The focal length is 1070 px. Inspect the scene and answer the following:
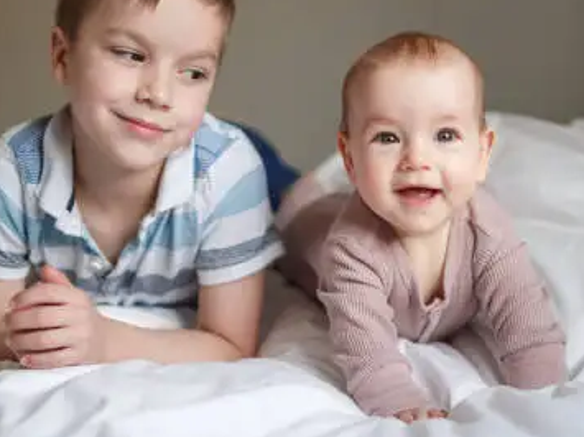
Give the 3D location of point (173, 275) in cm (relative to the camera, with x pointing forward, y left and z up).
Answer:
(104, 11, -5)

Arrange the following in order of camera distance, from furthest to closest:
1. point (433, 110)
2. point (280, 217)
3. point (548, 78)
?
point (548, 78) > point (280, 217) > point (433, 110)

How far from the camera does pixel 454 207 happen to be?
0.92 meters

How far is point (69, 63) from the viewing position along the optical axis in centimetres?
93

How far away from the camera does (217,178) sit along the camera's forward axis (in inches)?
39.7

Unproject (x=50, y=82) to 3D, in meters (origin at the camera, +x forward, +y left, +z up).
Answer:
(1.97, 0.44, 0.25)

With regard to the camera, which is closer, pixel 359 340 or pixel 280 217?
pixel 359 340

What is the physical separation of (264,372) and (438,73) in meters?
0.28

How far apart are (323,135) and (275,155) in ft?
1.89

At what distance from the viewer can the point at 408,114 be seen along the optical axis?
87cm

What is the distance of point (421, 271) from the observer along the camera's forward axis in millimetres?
957

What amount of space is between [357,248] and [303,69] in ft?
3.08

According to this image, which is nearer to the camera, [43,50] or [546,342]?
[546,342]

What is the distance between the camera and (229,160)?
102cm

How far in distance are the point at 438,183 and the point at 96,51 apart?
12.1 inches

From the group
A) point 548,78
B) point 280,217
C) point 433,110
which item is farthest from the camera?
point 548,78

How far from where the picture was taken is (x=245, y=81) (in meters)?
1.87

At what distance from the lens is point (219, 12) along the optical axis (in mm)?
923

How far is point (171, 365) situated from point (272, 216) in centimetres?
26

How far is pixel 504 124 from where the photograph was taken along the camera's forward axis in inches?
55.5

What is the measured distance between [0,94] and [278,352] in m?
1.18

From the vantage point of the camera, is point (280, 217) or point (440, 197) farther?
point (280, 217)

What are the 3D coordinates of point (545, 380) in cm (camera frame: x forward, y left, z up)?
(90, -21, -14)
